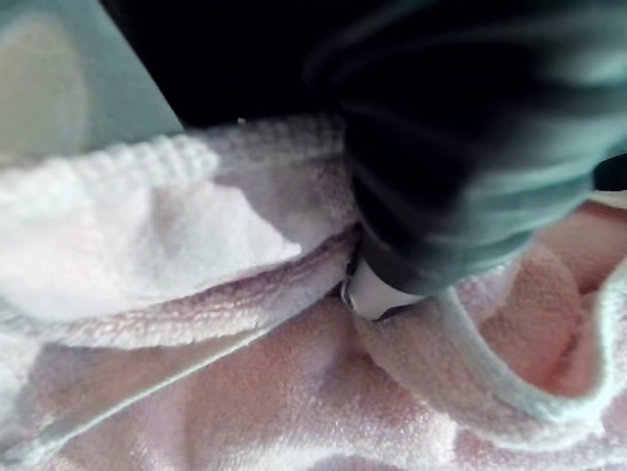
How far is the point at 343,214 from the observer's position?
74mm

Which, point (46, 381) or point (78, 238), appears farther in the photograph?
point (46, 381)

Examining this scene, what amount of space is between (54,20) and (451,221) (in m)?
0.11

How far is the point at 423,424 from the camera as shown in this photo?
0.09 metres

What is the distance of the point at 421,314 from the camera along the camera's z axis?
80 millimetres

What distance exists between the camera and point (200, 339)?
83mm

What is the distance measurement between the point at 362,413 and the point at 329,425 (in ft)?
0.04

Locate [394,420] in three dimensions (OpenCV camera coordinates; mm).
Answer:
(22, 53, 90)

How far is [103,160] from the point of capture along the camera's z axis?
0.06 metres

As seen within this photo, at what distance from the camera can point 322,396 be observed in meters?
0.09

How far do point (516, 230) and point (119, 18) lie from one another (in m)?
0.10

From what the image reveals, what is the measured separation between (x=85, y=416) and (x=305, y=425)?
0.07m

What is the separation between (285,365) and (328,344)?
0.01 metres

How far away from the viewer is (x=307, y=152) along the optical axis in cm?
7.1

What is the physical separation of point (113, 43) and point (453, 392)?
0.12 meters

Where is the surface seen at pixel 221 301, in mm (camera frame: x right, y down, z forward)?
(-27, 15, 79)

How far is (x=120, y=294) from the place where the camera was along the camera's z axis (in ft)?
0.25

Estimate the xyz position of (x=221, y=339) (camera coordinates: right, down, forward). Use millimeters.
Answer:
(-28, 26, 83)

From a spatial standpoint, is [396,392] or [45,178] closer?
[45,178]

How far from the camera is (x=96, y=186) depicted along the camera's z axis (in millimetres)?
65
